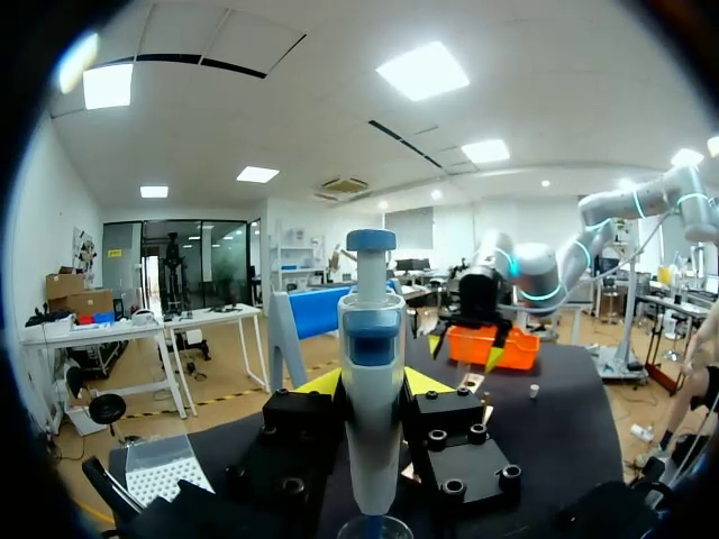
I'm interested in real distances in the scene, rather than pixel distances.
[INFO] straight-line distance the point at (x=480, y=332) to the point at (x=519, y=370): 0.2 metres
[INFO] foreground pick, the point at (x=515, y=122) vs the point at (x=454, y=198): the point at (x=515, y=122)
[INFO] depth to the point at (x=274, y=126): 2.1 metres
[INFO] spatial distance the point at (x=274, y=126) to the point at (x=454, y=198): 4.2 metres
[INFO] the point at (x=525, y=429) distance to camera: 0.3 metres
